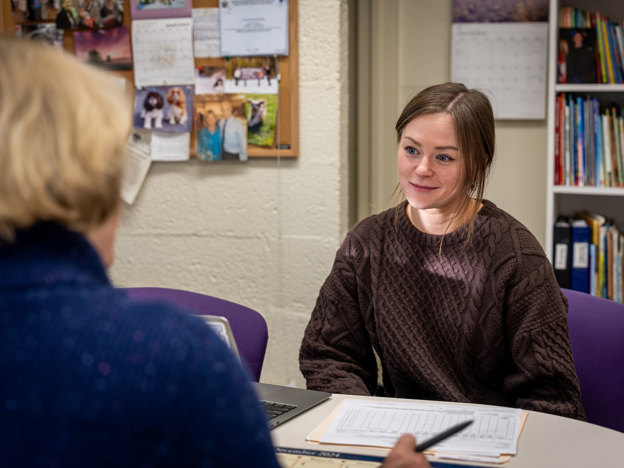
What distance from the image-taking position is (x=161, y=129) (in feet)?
7.18

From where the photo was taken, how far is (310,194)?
6.92 feet

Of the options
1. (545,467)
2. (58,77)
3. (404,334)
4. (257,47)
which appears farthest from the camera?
(257,47)

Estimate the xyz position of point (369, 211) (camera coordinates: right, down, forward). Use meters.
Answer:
(0.23, -0.09, 2.43)

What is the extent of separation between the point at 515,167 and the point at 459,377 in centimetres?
125

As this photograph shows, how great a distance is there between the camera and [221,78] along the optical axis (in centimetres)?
211

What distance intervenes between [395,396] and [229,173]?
3.46 ft

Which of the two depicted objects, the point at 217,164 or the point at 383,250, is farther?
the point at 217,164

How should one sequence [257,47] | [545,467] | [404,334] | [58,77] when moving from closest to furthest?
[58,77]
[545,467]
[404,334]
[257,47]

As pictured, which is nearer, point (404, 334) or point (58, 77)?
point (58, 77)

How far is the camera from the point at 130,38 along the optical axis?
7.18 ft

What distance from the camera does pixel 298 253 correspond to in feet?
7.07

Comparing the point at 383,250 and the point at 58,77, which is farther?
the point at 383,250

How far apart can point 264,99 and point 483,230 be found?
3.26 feet

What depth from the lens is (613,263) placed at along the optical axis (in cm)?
217

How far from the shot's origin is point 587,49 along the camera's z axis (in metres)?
2.11

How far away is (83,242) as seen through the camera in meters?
0.52

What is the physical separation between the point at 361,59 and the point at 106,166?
6.42 ft

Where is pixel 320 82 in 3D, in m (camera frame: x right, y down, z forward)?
(0.03, -0.51, 2.04)

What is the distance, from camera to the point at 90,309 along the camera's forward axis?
0.48 m

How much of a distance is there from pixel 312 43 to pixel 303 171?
0.43 meters

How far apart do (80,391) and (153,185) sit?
186 centimetres

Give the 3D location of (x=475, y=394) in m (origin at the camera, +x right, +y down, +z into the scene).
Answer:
(0.37, 0.37, 1.37)
